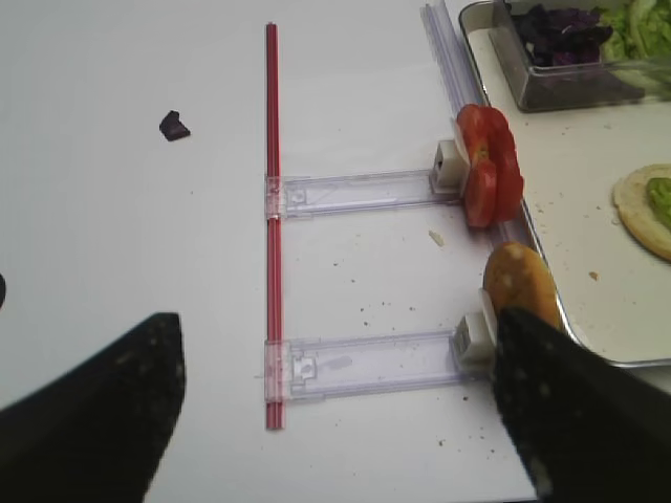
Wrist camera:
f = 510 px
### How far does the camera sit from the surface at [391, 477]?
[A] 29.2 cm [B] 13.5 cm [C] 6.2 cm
A

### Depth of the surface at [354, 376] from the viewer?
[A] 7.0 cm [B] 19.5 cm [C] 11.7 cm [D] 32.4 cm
D

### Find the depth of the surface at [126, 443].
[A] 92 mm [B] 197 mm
A

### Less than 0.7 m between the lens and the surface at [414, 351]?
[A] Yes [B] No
A

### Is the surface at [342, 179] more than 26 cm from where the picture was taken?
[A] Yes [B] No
A

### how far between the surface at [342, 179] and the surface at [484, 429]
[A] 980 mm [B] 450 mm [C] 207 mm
C

